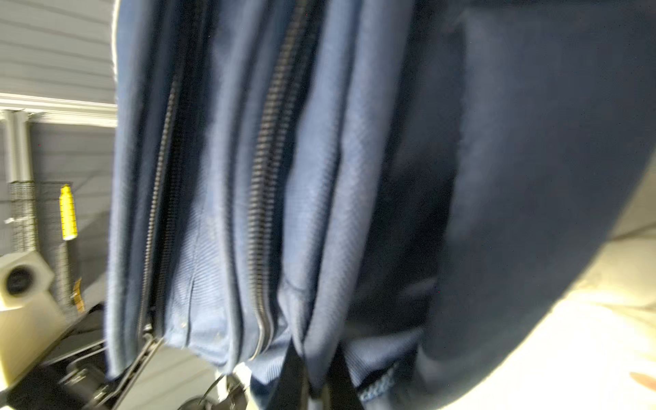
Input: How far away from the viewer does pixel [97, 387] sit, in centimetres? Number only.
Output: 18.3
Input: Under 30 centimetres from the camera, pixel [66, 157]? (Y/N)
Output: N.
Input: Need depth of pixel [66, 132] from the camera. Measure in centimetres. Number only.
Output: 64.8
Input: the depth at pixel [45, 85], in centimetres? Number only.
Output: 57.3
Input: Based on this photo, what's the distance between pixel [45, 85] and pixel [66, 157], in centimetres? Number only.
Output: 17.2
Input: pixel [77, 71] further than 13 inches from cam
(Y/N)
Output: Y.
